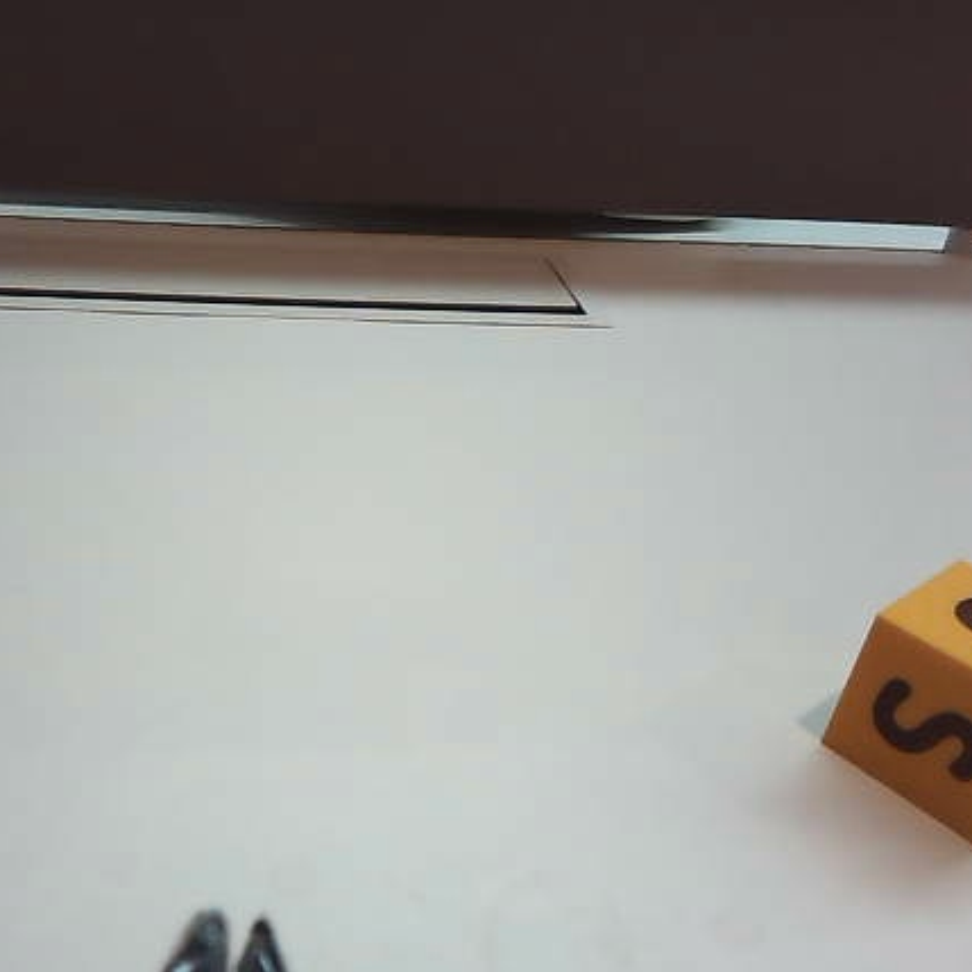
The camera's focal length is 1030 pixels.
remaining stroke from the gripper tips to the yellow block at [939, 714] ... 6.5 inches.
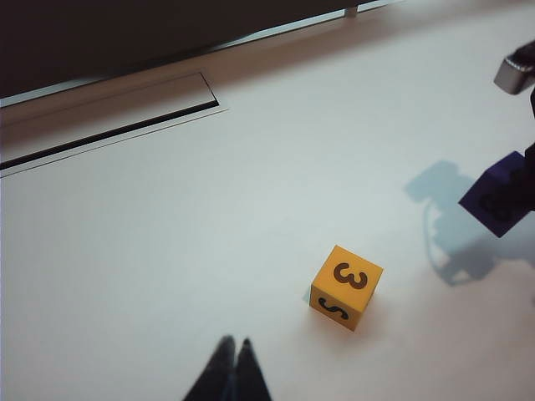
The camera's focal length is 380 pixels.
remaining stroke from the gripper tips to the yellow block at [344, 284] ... 8.2 inches.
